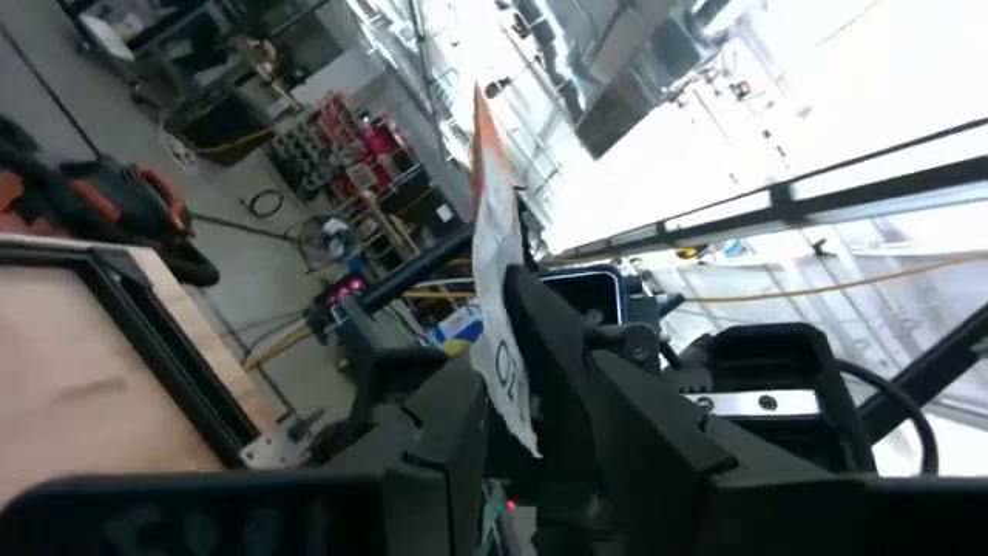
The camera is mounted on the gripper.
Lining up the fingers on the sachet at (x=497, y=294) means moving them 1 centimetre to the left and 1 centimetre up.
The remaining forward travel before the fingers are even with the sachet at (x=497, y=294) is 2 centimetres.
